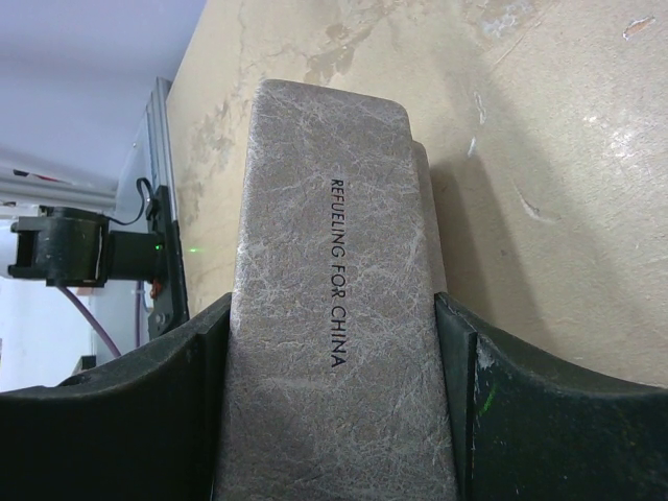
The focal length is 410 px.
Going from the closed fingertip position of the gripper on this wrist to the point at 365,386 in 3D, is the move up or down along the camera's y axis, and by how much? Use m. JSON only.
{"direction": "down", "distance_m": 0.020}

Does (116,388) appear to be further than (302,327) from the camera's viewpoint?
No

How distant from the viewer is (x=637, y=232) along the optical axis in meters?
0.140

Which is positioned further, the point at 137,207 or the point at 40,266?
the point at 137,207

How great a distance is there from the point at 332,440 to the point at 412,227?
72 millimetres

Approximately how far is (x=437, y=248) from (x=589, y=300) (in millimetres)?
58

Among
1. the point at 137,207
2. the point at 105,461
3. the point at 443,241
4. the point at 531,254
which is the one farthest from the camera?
the point at 137,207

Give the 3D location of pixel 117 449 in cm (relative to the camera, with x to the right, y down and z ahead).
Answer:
(-3.4, 3.0, 6.2)

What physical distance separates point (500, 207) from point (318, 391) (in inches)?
4.72

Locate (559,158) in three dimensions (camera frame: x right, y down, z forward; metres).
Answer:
(0.088, -0.039, 0.162)

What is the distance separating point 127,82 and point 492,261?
25.63 inches

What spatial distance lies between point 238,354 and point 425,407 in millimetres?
54

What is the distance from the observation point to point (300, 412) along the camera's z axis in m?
0.107

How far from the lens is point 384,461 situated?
4.17 inches

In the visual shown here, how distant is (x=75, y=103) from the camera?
2.076 ft

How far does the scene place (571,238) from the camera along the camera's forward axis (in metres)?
0.157

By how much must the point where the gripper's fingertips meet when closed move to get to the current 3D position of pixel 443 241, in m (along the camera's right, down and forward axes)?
(0.052, -0.023, 0.054)

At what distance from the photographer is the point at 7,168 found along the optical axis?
0.717 m

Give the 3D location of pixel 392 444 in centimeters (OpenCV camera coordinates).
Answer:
(1.4, 5.0, 10.8)

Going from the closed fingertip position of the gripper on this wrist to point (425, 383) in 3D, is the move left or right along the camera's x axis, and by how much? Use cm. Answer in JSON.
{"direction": "right", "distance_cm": 2.5}

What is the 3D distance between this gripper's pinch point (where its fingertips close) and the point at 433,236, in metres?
0.045

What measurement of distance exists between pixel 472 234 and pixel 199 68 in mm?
456

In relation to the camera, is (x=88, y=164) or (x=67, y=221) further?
(x=88, y=164)

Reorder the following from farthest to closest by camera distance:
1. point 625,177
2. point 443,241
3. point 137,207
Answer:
point 137,207, point 443,241, point 625,177

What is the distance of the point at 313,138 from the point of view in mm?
151

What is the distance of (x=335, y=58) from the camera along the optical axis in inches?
11.24

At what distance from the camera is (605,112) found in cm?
15.1
